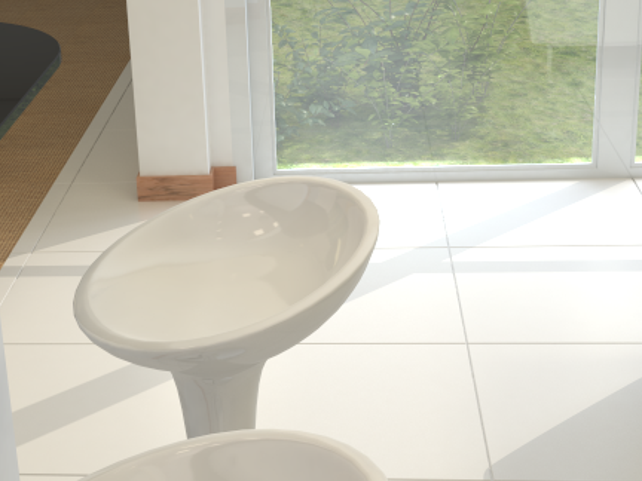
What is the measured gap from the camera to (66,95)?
20.6 ft

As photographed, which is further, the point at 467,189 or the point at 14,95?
the point at 467,189

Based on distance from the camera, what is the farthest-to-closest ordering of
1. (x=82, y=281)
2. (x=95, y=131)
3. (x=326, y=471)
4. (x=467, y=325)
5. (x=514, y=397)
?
1. (x=95, y=131)
2. (x=467, y=325)
3. (x=514, y=397)
4. (x=82, y=281)
5. (x=326, y=471)

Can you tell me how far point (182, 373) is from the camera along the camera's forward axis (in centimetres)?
187

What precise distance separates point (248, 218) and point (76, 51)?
5.33 m

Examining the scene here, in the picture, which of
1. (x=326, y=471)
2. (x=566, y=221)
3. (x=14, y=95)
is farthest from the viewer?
(x=566, y=221)

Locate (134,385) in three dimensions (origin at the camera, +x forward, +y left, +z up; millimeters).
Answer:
(3531, 503, -391)

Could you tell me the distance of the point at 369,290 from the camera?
408 centimetres

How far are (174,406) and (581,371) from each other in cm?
107

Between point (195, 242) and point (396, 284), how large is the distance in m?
2.11

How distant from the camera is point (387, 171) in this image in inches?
196

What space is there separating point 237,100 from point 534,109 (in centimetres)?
107

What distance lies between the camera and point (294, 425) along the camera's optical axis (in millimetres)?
3326

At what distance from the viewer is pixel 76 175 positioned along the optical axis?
517cm

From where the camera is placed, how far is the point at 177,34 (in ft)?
15.2

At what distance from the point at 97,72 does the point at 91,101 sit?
56 cm

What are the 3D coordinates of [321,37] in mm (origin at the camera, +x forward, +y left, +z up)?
(4792, -1, 737)

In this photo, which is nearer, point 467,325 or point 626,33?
point 467,325

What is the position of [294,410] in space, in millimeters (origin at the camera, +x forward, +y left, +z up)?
(3398, 69, -435)

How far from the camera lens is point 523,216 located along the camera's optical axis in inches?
182

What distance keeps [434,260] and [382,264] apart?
0.17m

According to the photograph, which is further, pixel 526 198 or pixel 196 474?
pixel 526 198

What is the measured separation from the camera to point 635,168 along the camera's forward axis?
4.95 metres
